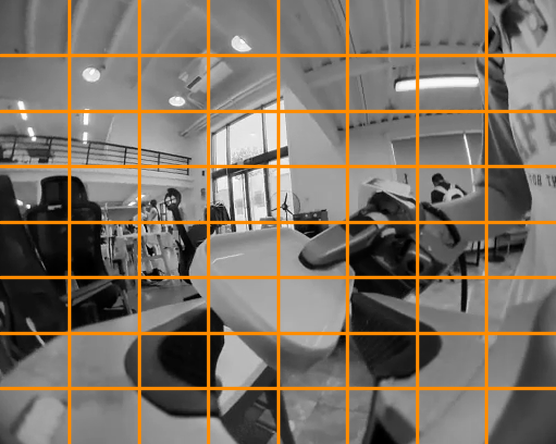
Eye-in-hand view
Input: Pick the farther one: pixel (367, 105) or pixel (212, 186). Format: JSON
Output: {"estimate": "pixel (212, 186)"}
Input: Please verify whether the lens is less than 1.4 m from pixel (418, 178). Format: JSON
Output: {"estimate": false}
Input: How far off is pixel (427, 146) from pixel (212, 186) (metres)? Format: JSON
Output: {"estimate_m": 6.08}
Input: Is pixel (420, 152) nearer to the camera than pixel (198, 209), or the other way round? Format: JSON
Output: {"estimate": "pixel (420, 152)"}
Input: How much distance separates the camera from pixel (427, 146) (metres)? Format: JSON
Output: {"estimate_m": 2.15}
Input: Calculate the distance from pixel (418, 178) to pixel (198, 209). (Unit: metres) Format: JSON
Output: {"estimate_m": 6.35}
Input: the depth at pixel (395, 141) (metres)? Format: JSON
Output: {"estimate_m": 2.46}
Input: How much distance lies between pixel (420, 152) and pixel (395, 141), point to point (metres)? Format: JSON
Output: {"estimate_m": 0.51}
